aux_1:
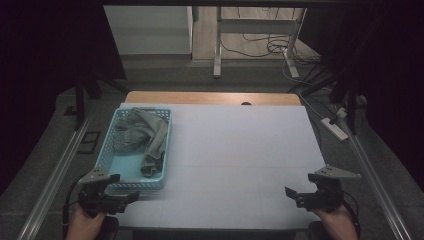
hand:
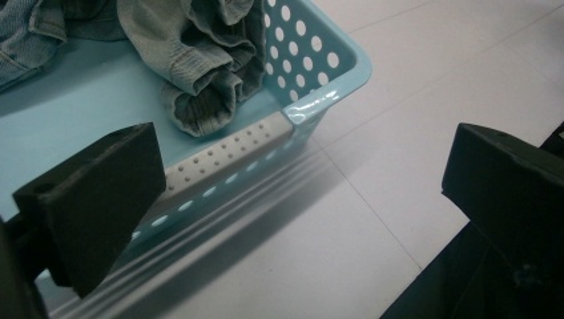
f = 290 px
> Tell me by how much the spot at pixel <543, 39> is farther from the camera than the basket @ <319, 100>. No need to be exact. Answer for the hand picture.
Approx. 24 centimetres.
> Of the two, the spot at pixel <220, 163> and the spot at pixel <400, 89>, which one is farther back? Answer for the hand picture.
The spot at pixel <400, 89>.
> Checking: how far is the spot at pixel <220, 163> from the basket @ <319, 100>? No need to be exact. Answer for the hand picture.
Approx. 6 centimetres.
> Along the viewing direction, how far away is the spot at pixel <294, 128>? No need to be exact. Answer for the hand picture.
Approx. 12 centimetres.
